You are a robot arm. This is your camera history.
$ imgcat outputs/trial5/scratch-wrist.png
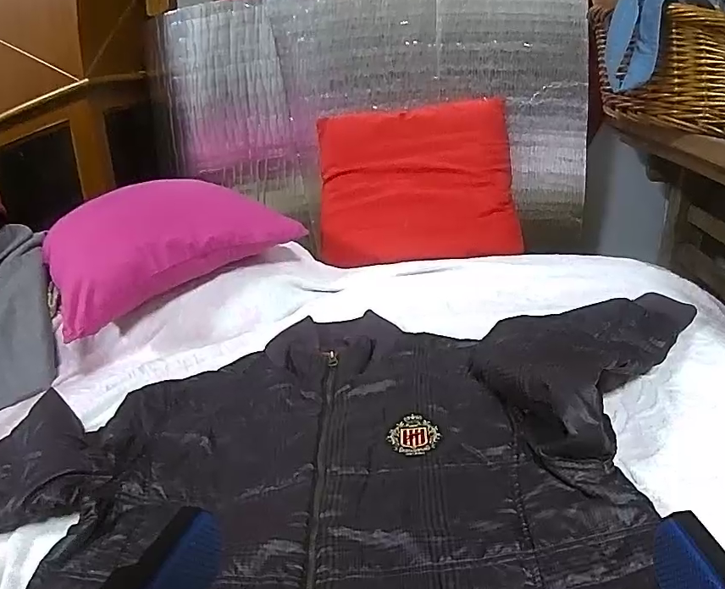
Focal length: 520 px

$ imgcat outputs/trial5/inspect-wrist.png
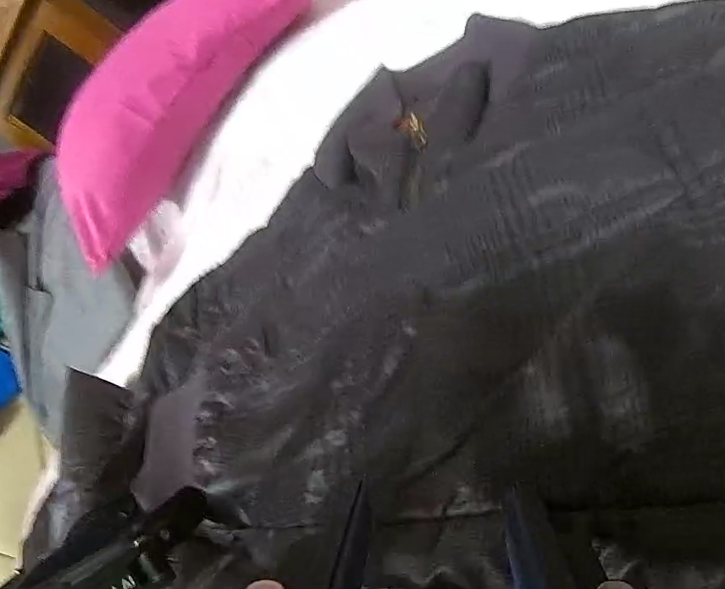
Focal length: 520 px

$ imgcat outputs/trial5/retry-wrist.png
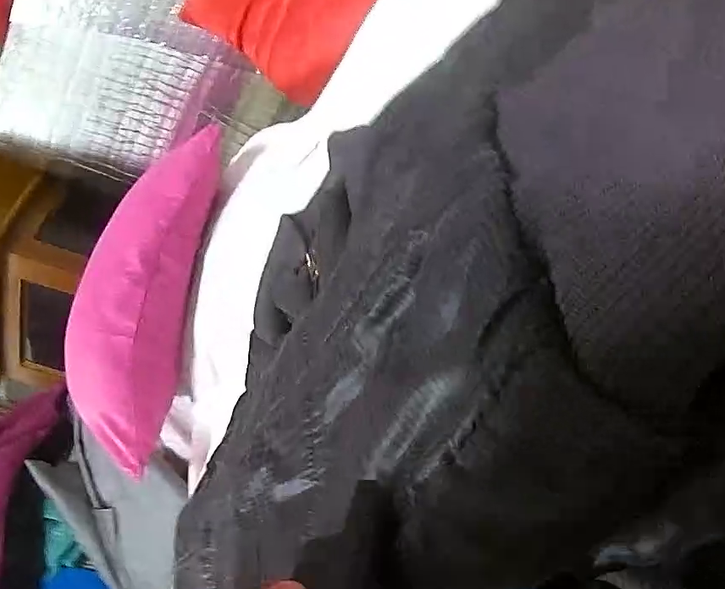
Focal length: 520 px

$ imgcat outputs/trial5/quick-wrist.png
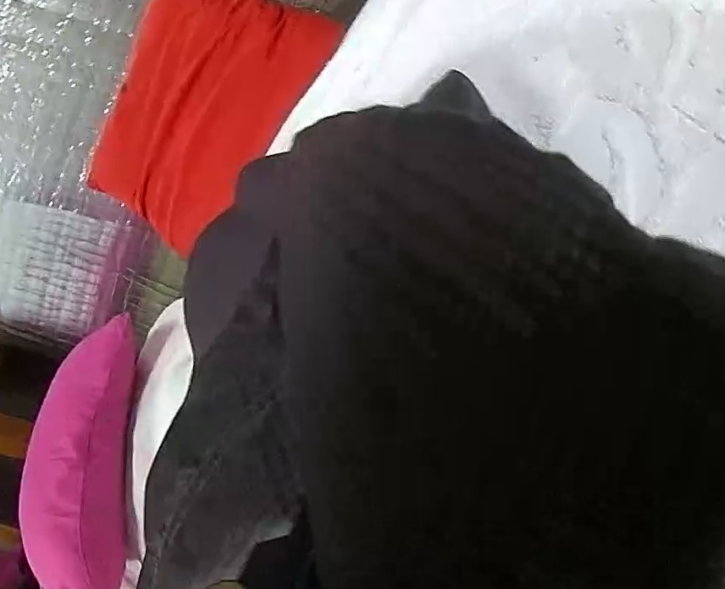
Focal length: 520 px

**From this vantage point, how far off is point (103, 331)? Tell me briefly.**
The camera is separated from point (103, 331) by 572 mm.

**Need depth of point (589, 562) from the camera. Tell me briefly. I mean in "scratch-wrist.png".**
Along the camera's viewing axis, point (589, 562) is 312 mm out.

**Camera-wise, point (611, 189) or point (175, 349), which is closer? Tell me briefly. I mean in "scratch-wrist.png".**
Depth-wise, of point (611, 189) and point (175, 349), the nearer is point (175, 349).

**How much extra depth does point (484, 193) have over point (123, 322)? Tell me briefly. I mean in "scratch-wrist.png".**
Depth-wise, point (484, 193) exceeds point (123, 322) by 232 mm.

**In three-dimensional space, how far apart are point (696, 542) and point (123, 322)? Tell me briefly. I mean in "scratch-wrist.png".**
The distance separating point (696, 542) and point (123, 322) is roughly 859 mm.

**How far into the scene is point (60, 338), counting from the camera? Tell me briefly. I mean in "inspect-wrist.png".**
Point (60, 338) lies at roughly 649 mm from the camera.

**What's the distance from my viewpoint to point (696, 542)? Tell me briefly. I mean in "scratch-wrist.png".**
The distance between the lens and point (696, 542) is 80 mm.

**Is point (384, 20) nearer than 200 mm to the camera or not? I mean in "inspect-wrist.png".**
nope

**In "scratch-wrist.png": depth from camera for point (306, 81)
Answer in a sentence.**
The distance from the camera to point (306, 81) comes out to 1139 mm.

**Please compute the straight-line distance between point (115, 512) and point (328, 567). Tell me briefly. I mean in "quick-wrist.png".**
As the crow flies, point (115, 512) to point (328, 567) is 608 mm.

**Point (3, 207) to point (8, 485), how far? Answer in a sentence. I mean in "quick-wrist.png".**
A straight line from point (3, 207) to point (8, 485) would be 582 mm long.

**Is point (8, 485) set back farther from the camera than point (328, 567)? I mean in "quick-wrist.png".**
yep

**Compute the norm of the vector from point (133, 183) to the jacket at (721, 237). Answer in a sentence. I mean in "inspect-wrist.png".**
The jacket at (721, 237) lies at a distance from point (133, 183) of about 513 mm.

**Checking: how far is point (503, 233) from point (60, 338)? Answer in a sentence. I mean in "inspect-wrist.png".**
Measured in 3D, the distance from point (503, 233) to point (60, 338) is 673 mm.

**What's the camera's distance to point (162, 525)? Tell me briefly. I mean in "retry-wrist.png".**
The z-distance from the camera to point (162, 525) is 657 mm.

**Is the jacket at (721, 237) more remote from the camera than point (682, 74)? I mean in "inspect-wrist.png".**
nope

